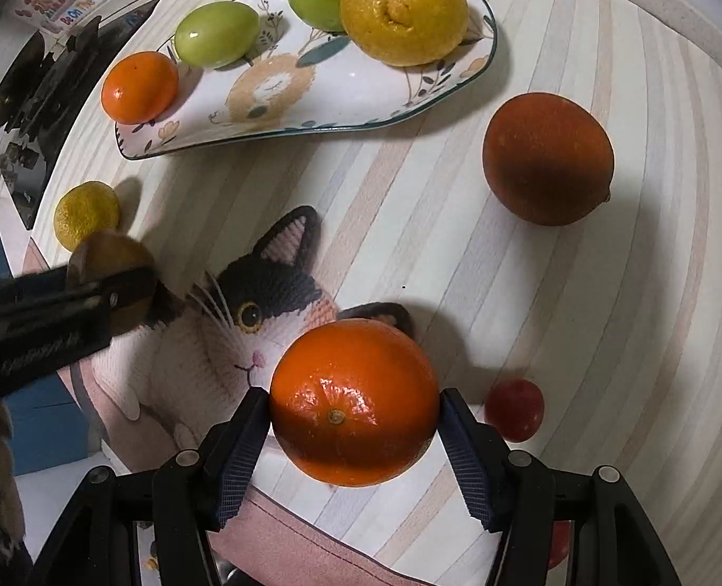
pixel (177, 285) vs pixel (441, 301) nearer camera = pixel (441, 301)
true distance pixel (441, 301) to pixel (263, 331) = 8.8 cm
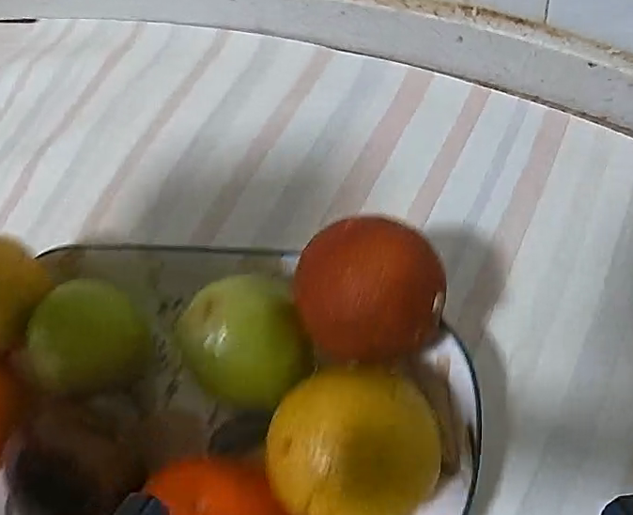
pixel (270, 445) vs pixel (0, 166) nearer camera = pixel (270, 445)
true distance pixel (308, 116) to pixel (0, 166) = 23.3 cm
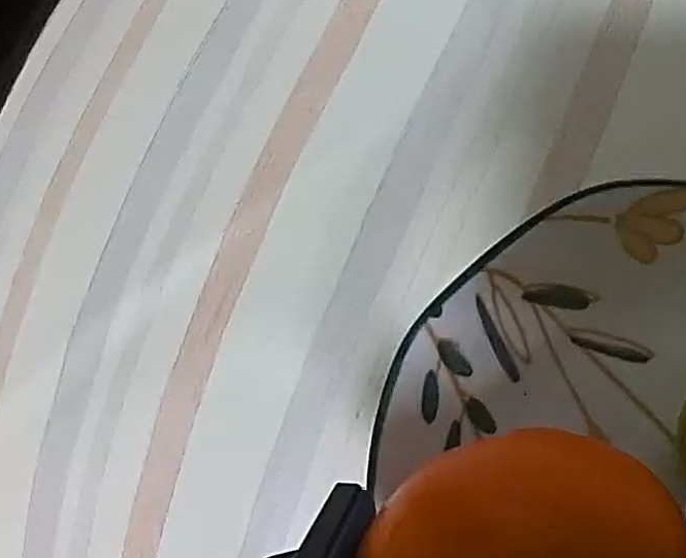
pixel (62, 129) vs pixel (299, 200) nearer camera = pixel (299, 200)
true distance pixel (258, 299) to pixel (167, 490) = 6.5 cm
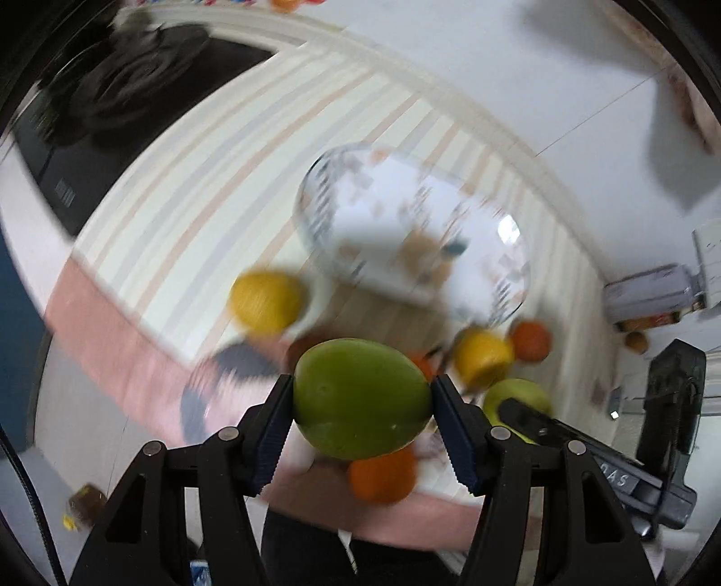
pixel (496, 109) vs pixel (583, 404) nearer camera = pixel (496, 109)
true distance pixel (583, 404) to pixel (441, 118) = 53.4 cm
